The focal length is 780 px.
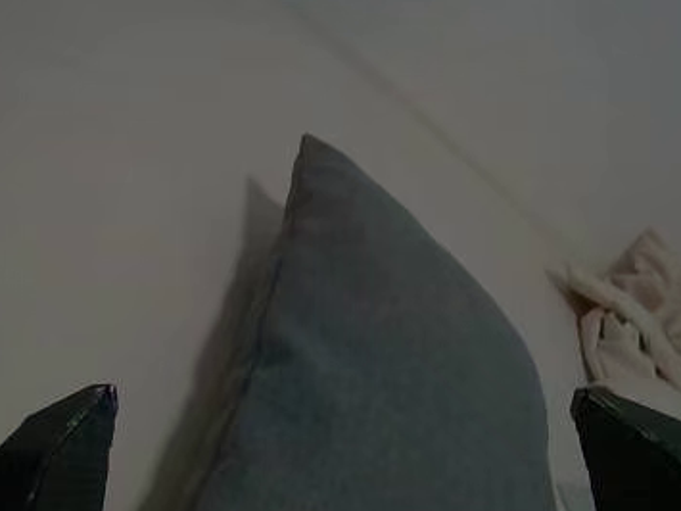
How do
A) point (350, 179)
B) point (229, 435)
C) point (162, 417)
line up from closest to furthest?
point (229, 435) → point (162, 417) → point (350, 179)

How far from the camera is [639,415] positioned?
0.10 m

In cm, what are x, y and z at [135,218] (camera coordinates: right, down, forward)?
(-13.7, -2.5, 51.3)

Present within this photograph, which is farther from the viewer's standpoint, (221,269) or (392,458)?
(221,269)

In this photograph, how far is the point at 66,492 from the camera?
86 mm

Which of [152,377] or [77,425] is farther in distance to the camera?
[152,377]

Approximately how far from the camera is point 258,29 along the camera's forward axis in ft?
2.80

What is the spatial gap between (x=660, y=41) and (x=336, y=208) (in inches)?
23.71

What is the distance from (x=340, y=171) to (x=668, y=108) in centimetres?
58.3

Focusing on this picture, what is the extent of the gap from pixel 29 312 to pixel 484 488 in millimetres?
258

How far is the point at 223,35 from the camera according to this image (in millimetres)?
799

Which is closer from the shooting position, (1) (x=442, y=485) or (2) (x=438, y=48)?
(1) (x=442, y=485)

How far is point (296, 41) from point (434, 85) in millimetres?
188

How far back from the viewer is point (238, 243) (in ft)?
1.85

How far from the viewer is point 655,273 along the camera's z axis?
102.3 cm

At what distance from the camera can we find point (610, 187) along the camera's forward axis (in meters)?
1.00

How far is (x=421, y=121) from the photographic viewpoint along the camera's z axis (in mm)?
973

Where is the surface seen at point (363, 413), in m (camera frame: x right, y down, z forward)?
(0.011, 0.075, 0.365)

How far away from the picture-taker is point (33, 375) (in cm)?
38.6

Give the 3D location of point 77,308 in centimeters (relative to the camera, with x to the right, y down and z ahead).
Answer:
(-15.0, 3.0, 43.2)

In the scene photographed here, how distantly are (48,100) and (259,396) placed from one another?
30.6 cm

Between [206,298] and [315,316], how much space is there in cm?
12.3

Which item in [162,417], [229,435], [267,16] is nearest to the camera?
[229,435]
